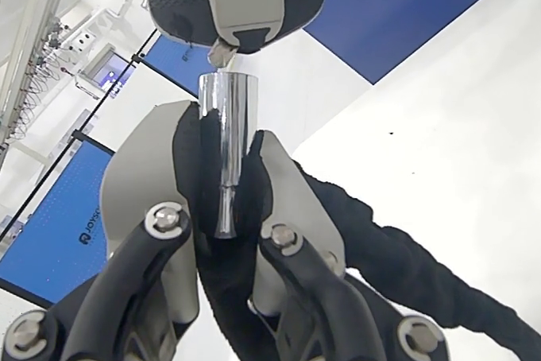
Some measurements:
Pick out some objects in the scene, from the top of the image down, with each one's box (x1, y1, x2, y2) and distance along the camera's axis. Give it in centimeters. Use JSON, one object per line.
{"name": "white partition panel", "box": [233, 30, 370, 153], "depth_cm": 269.6}
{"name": "blue partition panel", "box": [144, 35, 214, 96], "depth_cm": 510.6}
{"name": "white partition panel", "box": [87, 66, 191, 151], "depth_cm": 445.2}

